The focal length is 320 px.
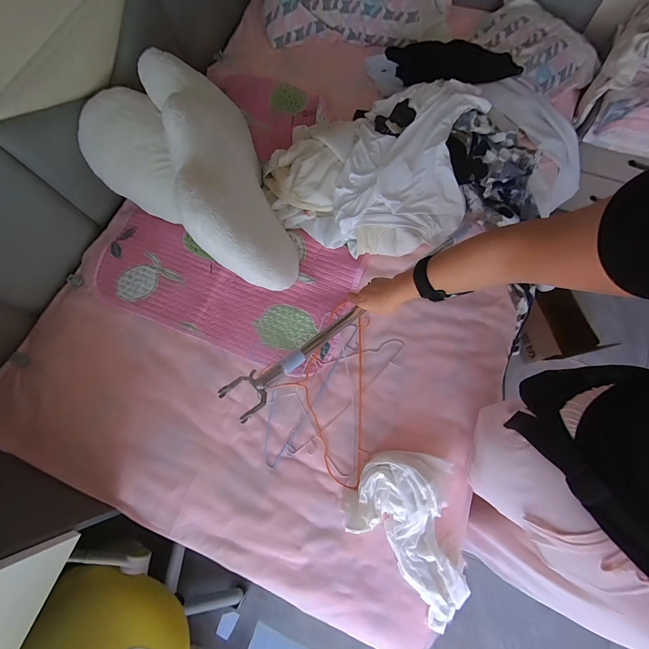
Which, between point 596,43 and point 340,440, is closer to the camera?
point 340,440

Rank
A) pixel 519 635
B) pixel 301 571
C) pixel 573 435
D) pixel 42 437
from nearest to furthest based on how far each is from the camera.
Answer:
1. pixel 573 435
2. pixel 301 571
3. pixel 42 437
4. pixel 519 635

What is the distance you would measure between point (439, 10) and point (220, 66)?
0.750 metres

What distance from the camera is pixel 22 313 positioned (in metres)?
0.825

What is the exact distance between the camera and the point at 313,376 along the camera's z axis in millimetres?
782

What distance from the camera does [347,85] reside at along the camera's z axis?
1079mm

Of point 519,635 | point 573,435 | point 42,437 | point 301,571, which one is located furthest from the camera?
point 519,635

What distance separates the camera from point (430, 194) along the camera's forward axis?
80.8cm

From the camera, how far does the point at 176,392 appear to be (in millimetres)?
776

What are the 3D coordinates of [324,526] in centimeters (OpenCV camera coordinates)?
(-0.1, 43.9, 68.8)

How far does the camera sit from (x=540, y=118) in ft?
3.045

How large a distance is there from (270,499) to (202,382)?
1.040ft

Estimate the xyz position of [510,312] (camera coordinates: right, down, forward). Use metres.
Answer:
(0.478, -0.031, 0.811)

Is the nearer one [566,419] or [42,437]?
[566,419]

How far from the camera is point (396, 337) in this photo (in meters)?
0.805

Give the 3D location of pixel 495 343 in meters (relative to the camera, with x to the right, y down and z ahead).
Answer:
(0.432, 0.048, 0.796)

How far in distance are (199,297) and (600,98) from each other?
127.3cm

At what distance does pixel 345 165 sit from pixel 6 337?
3.188ft

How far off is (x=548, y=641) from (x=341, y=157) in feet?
5.059

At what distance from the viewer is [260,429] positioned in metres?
0.761

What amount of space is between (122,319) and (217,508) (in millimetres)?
525

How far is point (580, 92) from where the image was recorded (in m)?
0.979
